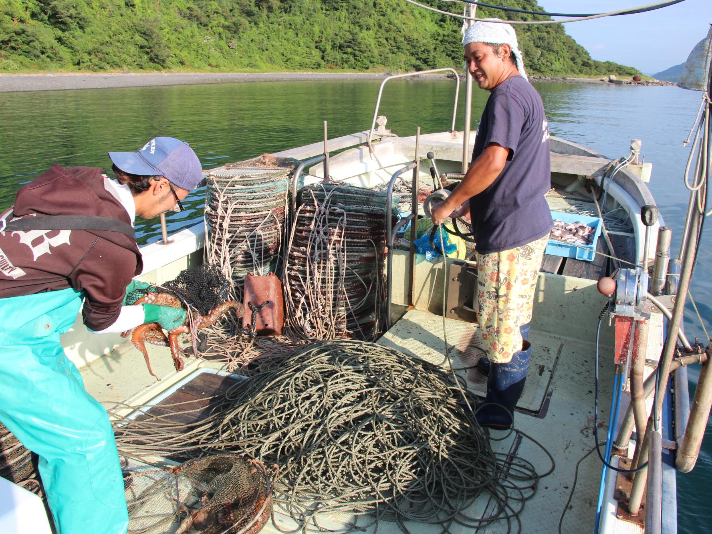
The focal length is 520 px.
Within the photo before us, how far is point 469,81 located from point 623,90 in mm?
64466

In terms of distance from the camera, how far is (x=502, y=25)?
2.17 meters

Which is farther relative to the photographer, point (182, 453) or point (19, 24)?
point (19, 24)

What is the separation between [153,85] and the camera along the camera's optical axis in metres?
35.4

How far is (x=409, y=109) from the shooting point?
2732cm

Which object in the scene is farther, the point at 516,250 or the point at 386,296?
the point at 386,296

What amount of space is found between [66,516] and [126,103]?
26369 millimetres

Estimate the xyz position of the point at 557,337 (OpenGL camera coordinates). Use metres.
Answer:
(1.32, -0.47, -3.40)

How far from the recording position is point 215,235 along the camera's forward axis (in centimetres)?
371

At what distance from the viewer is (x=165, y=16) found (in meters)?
48.4

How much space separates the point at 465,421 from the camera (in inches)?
97.6

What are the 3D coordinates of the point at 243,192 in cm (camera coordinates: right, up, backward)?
(-78, 52, -365)

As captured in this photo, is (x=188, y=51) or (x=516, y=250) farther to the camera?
(x=188, y=51)

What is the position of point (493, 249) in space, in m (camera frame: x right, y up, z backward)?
(0.61, 0.08, -2.30)

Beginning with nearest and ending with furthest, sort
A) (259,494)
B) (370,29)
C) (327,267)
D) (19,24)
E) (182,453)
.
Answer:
1. (259,494)
2. (182,453)
3. (327,267)
4. (19,24)
5. (370,29)

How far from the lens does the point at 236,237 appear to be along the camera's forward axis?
12.2 ft

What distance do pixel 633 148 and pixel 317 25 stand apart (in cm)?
6158

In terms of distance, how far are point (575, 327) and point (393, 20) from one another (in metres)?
70.9

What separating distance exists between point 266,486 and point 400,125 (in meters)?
20.5

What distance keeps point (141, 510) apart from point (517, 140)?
212 centimetres

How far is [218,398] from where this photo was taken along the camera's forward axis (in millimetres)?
2909

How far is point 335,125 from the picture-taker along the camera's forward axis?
2126 centimetres

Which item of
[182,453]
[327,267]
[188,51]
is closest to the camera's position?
[182,453]
